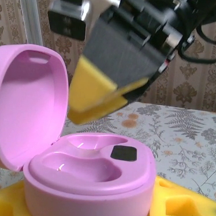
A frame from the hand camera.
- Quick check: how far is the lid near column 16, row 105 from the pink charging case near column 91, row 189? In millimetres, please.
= 47
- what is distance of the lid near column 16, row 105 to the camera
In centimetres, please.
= 8.1
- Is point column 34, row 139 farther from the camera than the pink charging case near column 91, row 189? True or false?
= true
